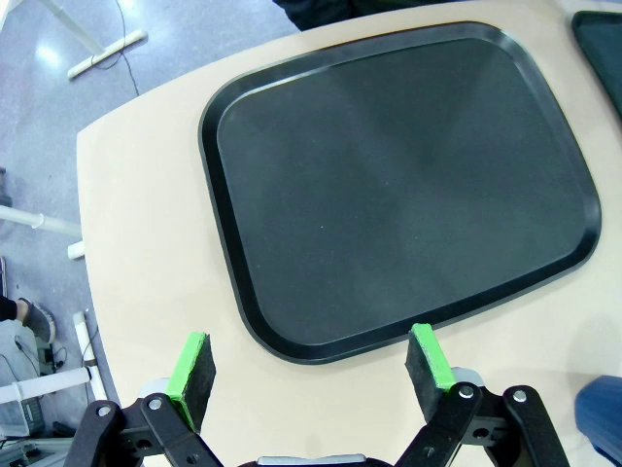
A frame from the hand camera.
In this image, the depth of the surface at (384, 224) is roughly 0.282 m.
Between the surface at (46, 417) and the surface at (160, 285), the object deeper in the scene is the surface at (46, 417).
The surface at (379, 415) appears at a camera distance of 0.263 m.
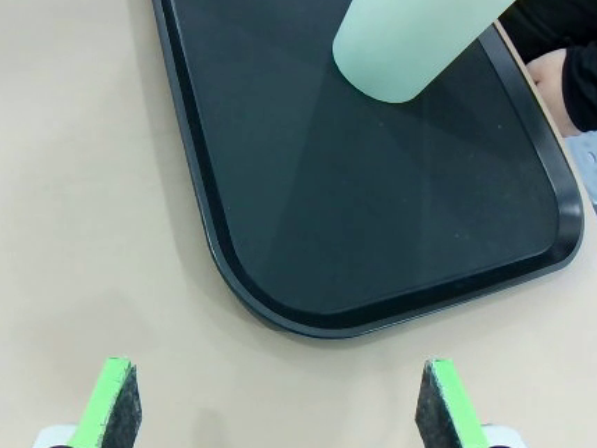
In this image, the depth of the surface at (120, 29) is roughly 0.276 m.
Between the surface at (202, 395) and the surface at (331, 70), the object deeper in the scene is the surface at (331, 70).
The surface at (476, 109) appears at a camera distance of 0.338 m.
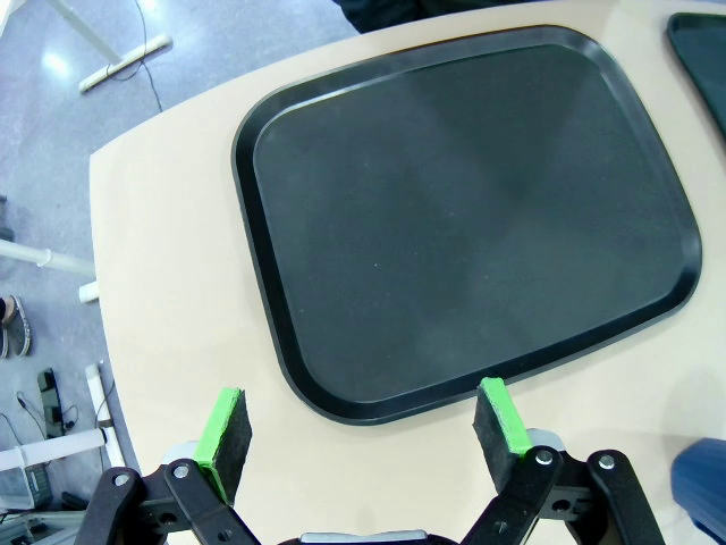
In this image, the depth of the surface at (47, 376) is roughly 1.226 m.
Between the surface at (411, 422) and the surface at (124, 56), the object deeper in the scene is the surface at (124, 56).
The surface at (172, 319) appears at a camera distance of 0.302 m.
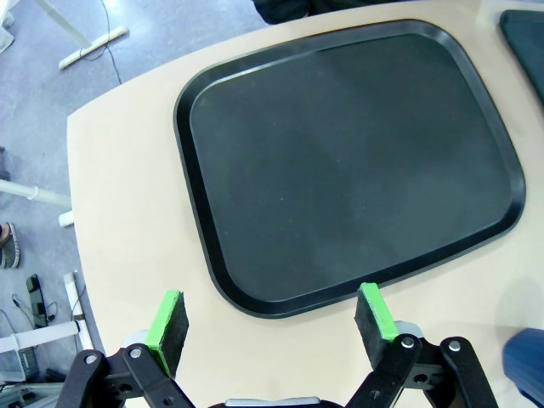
In this image, the depth of the surface at (167, 45) is roughly 1.371 m.
Between the surface at (240, 207) and the surface at (64, 310), the object deeper in the scene is the surface at (64, 310).
The surface at (417, 144) appears at a camera distance of 0.281 m.
